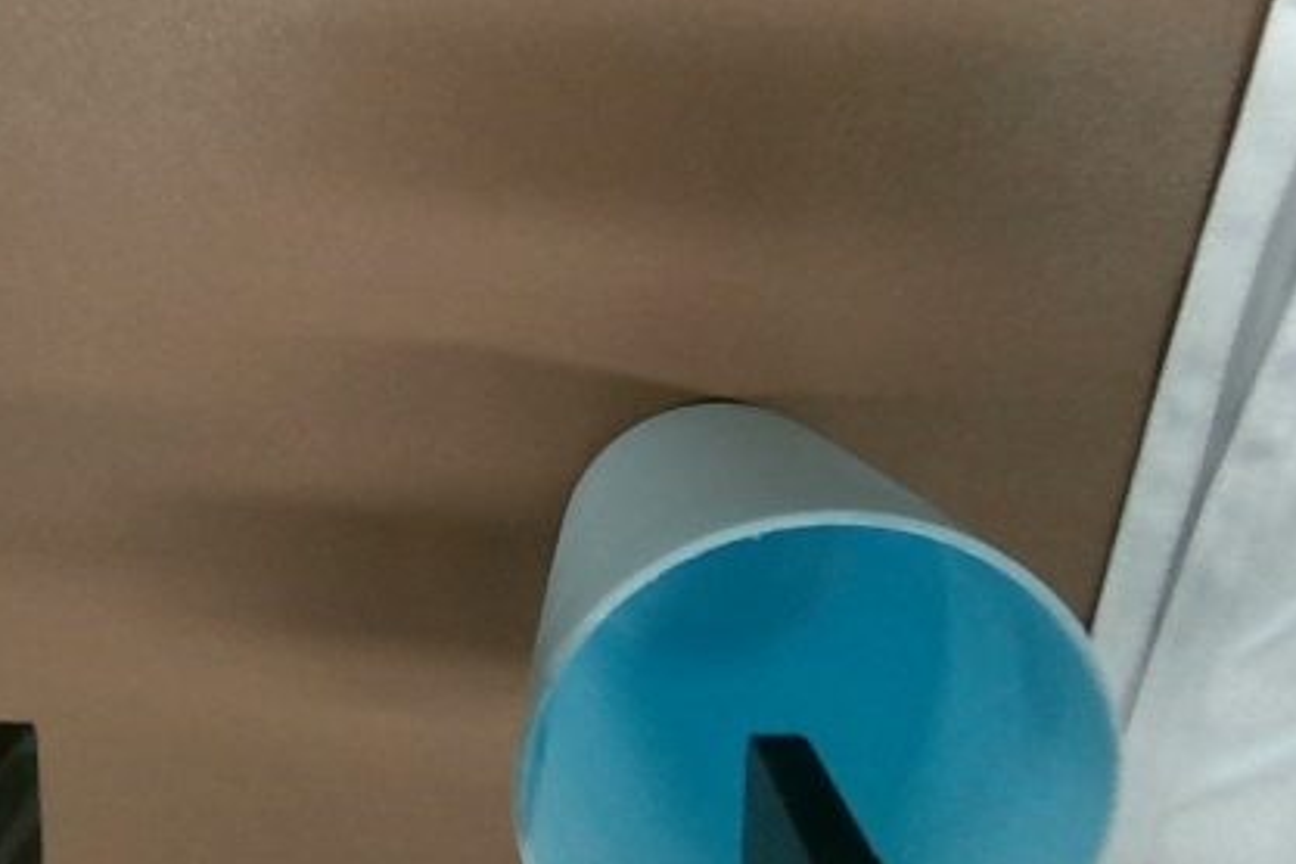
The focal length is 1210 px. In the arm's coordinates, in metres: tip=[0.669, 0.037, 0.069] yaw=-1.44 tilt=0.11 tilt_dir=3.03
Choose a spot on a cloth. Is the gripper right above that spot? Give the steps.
Cloth: at (1278, 598)
Spot straight below the gripper: (426, 580)
Offset right in the picture ≈ 0.164 m
Offset up in the picture ≈ -0.005 m
Picture right, in the arm's axes = (cos(yaw), sin(yaw)) = (cos(-1.44), sin(-1.44)) = (0.130, -0.991)
Picture up, in the arm's axes = (-sin(yaw), cos(yaw)) = (0.991, 0.130)
Move = offset right × picture right + offset up × picture up = 0.164 × (0.130, -0.991) + (-0.005) × (0.991, 0.130) = (0.016, -0.163) m
New position = tip + move = (0.669, 0.037) + (0.016, -0.163) = (0.685, -0.126) m
Distance to move = √(0.016² + (-0.163)²) = 0.164 m
Lined up (within 0.02 m)? 0.164 ≥ 0.02, so no
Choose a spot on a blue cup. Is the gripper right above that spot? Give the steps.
Blue cup: at (747, 582)
Spot straight below the gripper: (426, 580)
Offset right in the picture ≈ 0.062 m
Offset up in the picture ≈ -0.001 m
Picture right, in the arm's axes = (cos(yaw), sin(yaw)) = (cos(-1.44), sin(-1.44)) = (0.130, -0.991)
Picture up, in the arm's axes = (-sin(yaw), cos(yaw)) = (0.991, 0.130)
Move = offset right × picture right + offset up × picture up = 0.062 × (0.130, -0.991) + (-0.001) × (0.991, 0.130) = (0.007, -0.062) m
New position = tip + move = (0.669, 0.037) + (0.007, -0.062) = (0.676, -0.025) m
Distance to move = √(0.007² + (-0.062)²) = 0.062 m
Lined up (within 0.02 m)? 0.062 ≥ 0.02, so no
